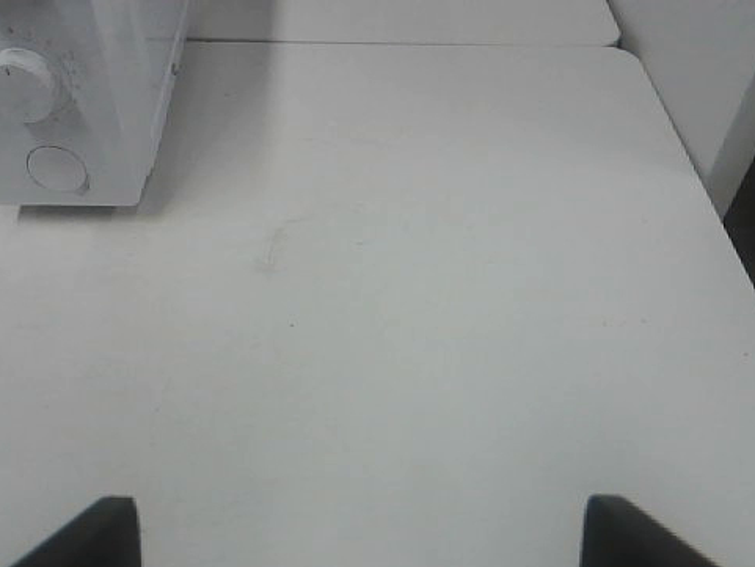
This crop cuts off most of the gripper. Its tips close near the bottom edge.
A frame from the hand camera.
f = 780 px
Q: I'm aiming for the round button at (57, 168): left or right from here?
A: left
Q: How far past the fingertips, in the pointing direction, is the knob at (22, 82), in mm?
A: 354 millimetres
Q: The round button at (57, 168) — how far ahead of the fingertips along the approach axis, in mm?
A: 400 millimetres
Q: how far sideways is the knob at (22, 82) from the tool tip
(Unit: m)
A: 0.177 metres to the left
